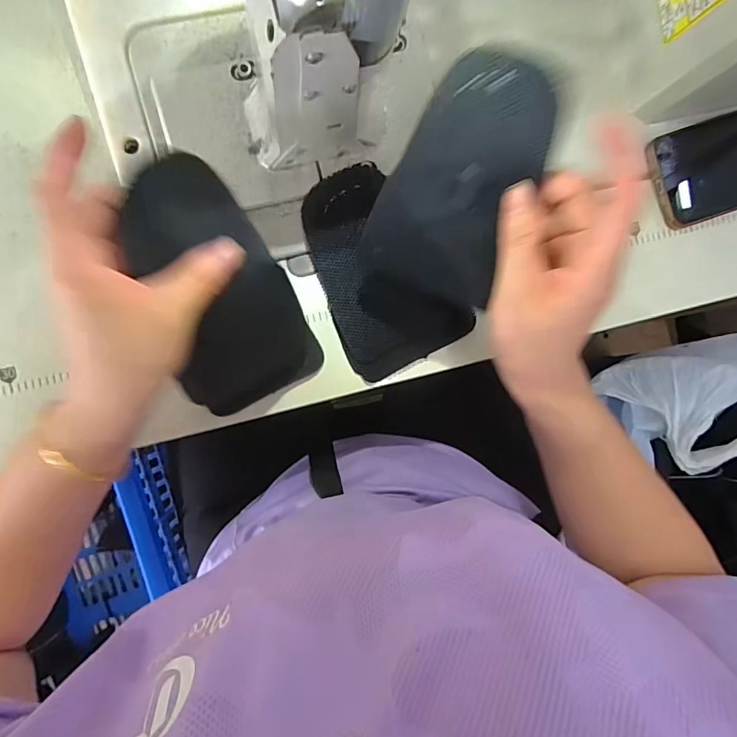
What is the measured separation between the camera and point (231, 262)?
0.876 ft

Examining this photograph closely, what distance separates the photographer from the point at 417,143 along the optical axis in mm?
267

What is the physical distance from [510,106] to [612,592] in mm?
251

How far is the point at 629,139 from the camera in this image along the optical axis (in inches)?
14.62

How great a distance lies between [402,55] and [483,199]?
0.164m

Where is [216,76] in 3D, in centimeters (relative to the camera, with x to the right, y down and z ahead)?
(-10.8, -20.8, 32.5)

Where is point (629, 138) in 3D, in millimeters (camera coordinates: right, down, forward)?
(212, -187, 371)

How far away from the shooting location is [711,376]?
501 millimetres

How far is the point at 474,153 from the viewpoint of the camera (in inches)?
10.07

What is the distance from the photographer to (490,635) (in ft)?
0.621

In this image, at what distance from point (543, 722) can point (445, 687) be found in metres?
0.036

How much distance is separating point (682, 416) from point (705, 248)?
0.750ft

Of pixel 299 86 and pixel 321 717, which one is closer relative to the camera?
pixel 321 717

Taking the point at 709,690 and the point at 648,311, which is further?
the point at 648,311

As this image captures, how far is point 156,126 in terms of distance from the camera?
1.074 feet

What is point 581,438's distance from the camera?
0.292 metres

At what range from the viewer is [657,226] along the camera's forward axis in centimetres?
37.5

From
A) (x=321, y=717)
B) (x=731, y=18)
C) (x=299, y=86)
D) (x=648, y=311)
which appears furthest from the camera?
(x=648, y=311)

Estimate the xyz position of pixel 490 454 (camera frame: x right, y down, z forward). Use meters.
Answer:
(0.127, 0.090, 0.475)

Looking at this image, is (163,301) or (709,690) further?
(163,301)

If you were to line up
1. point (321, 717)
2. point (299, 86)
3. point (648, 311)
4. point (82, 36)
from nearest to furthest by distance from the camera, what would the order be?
point (321, 717), point (299, 86), point (82, 36), point (648, 311)

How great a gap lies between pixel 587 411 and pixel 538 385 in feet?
0.130

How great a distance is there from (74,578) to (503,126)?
0.984 m
